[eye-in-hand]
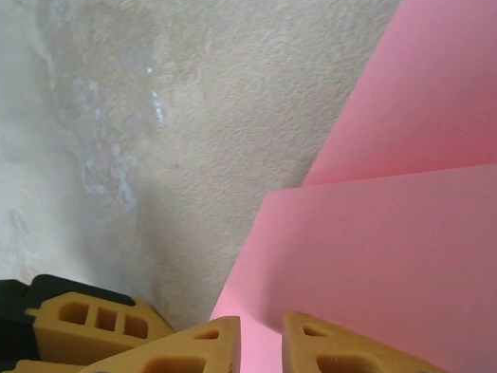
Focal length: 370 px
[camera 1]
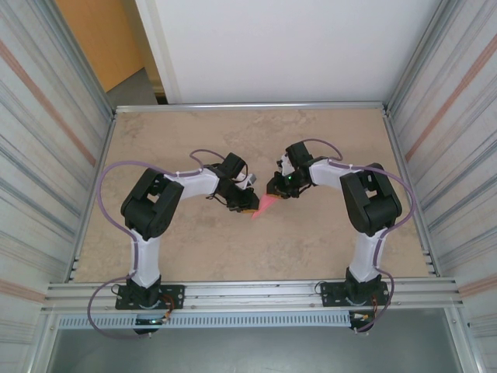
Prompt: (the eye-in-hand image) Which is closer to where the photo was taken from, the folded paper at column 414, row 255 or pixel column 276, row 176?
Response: the folded paper at column 414, row 255

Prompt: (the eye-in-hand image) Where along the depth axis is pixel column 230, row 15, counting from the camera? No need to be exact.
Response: 4 in

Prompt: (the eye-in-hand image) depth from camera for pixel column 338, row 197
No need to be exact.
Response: 3 in

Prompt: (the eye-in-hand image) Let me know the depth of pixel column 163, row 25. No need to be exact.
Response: 4 in

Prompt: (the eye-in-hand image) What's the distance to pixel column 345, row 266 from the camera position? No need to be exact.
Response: 3 in

